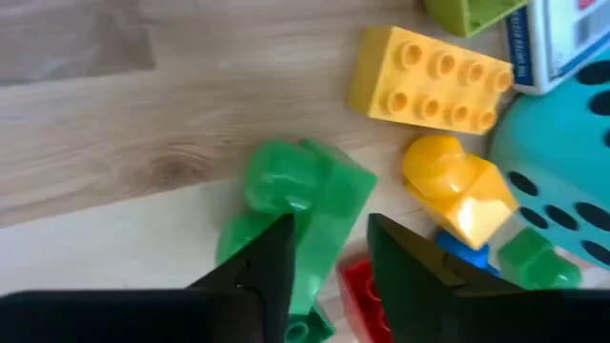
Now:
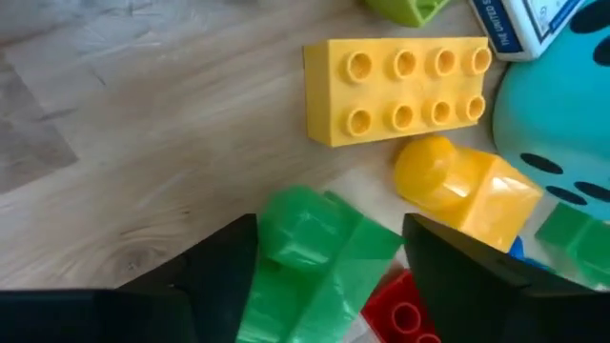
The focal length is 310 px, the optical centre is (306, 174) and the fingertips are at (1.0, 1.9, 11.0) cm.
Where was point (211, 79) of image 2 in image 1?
[285, 32]
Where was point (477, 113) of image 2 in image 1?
[485, 125]
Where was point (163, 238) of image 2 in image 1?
[201, 158]
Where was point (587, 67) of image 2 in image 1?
[581, 112]
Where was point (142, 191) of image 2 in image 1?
[197, 112]
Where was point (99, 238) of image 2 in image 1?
[149, 142]
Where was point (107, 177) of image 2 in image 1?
[173, 90]
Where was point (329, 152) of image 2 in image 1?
[361, 122]
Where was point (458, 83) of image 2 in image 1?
[479, 95]
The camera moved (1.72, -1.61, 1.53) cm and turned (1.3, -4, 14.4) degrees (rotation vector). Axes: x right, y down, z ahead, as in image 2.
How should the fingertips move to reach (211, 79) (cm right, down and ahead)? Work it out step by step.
In image 1: (285, 32)
Lens distortion: small
With the camera's turn undone = (285, 32) rotated by (-1.3, 4, -14.4) degrees = (273, 48)
Shift in x = 273 - 211 = 62 px
Pixels from centre = 273 - 306 = -33 px
Depth = (focal length * move right - pixels from centre * move ahead) / shift = (310 * 1.72 - (-33) * 1.53) / 62 = (533.2 - (-50.49)) / 62 = 583.69 / 62 = 9.4 cm
Right of the camera = (x - centre x) * depth / focal length = (211 - 306) * 9.4 / 310 = -2.9 cm
Down from the camera = (y - centre y) * depth / focal length = (79 - 174) * 9.4 / 310 = -2.9 cm
From the fingertips = (right, down, depth) - fingertips = (-2.9, -2.9, 9.4) - (1.0, 1.9, 11.0) = (-3.9, -4.8, -1.6) cm
Would the fingertips close on that exact spot? no
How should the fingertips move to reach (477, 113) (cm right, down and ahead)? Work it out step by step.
In image 1: (485, 125)
Lens distortion: small
With the camera's turn undone = (485, 125) rotated by (-1.3, 4, -14.4) degrees = (496, 83)
Shift in y = 83 - 113 = -30 px
Pixels from centre = 83 - 174 = -91 px
Depth = (focal length * move down - pixels from centre * move ahead) / shift = (310 * (-1.61) - (-91) * 1.53) / (-30) = (-499.1 - (-139.23)) / (-30) = -359.87 / (-30) = 12.0 cm
Right of the camera = (x - centre x) * depth / focal length = (477 - 306) * 12.0 / 310 = 6.6 cm
Down from the camera = (y - centre y) * depth / focal length = (113 - 174) * 12.0 / 310 = -2.4 cm
From the fingertips = (right, down, depth) - fingertips = (6.6, -2.4, 12.0) - (1.0, 1.9, 11.0) = (5.6, -4.3, 1.0) cm
Would the fingertips close on that exact spot? no
